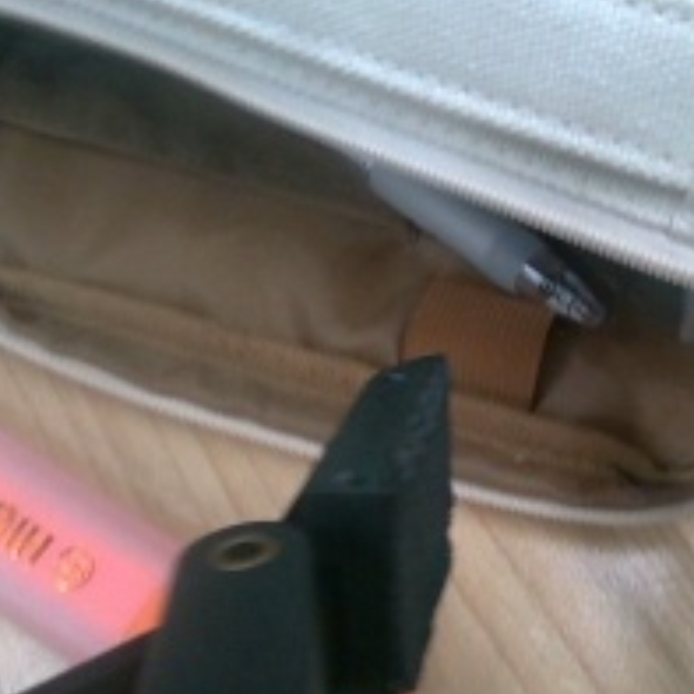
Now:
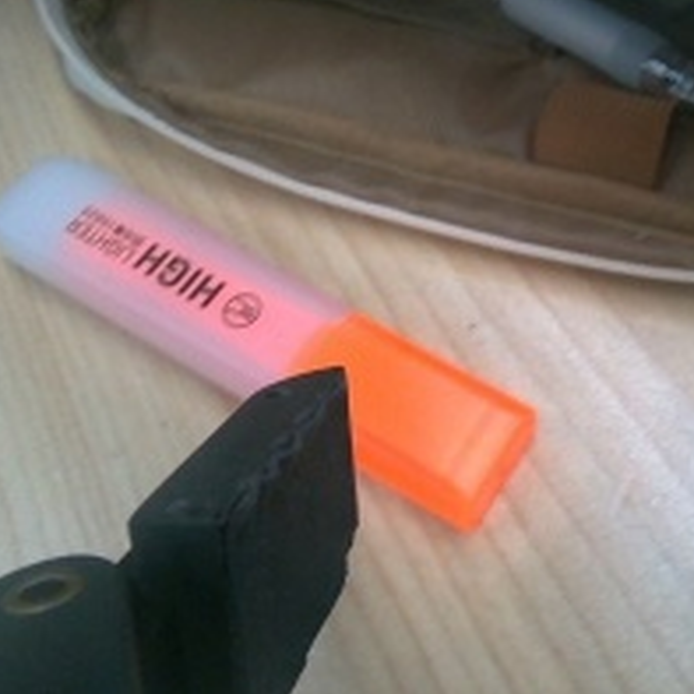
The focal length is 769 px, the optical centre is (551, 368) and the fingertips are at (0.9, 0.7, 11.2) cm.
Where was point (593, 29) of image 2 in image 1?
[468, 225]
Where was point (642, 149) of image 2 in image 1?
[521, 360]
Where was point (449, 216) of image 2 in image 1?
[312, 433]
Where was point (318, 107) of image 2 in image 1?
[171, 299]
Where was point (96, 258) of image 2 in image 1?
out of view
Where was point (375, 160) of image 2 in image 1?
[232, 364]
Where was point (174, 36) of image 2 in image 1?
[13, 206]
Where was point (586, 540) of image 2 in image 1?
out of view
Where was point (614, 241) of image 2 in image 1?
[492, 466]
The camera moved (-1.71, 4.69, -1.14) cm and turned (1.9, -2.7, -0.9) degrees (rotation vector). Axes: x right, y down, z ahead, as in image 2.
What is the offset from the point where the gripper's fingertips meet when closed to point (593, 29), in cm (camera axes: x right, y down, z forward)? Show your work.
Same point in image 1: (468, 225)
Lens distortion: small
With the camera's turn undone = (468, 225) rotated by (-1.9, 2.7, 0.9) degrees = (507, 251)
Parallax in y = 251 - 29 = 222 px
Pixels from centre = 251 - 368 = -117 px
Depth = (focal length * move down - pixels from centre * move ahead) / parallax = (769 * 4.69 - (-117) * (-1.14)) / 222 = (3606.61 - 133.38) / 222 = 3473.23 / 222 = 15.6 cm
Right of the camera = (x - centre x) * depth / focal length = (593 - 551) * 15.6 / 769 = 0.9 cm
Down from the camera = (y - centre y) * depth / focal length = (29 - 368) * 15.6 / 769 = -6.9 cm
Offset = (right, down, depth) - fingertips = (0.9, -6.9, 15.6) - (0.9, 0.7, 11.2) = (0.0, -7.6, 4.4) cm
Would the fingertips close on that exact spot? no
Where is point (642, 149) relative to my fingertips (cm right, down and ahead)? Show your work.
Same point in image 1: (521, 360)
Lens distortion: small
With the camera's turn undone = (521, 360) rotated by (-1.9, 2.7, 0.9) degrees = (557, 385)
Parallax in y = 385 - 149 = 236 px
Pixels from centre = 385 - 368 = 17 px
Depth = (focal length * move down - pixels from centre * move ahead) / parallax = (769 * 4.69 - 17 * (-1.14)) / 236 = (3606.61 - (-19.38)) / 236 = 3625.99 / 236 = 15.4 cm
Right of the camera = (x - centre x) * depth / focal length = (642 - 551) * 15.4 / 769 = 1.8 cm
Down from the camera = (y - centre y) * depth / focal length = (149 - 368) * 15.4 / 769 = -4.4 cm
Offset = (right, down, depth) - fingertips = (1.8, -4.4, 15.4) - (0.9, 0.7, 11.2) = (0.9, -5.1, 4.2) cm
Would the fingertips close on that exact spot? no
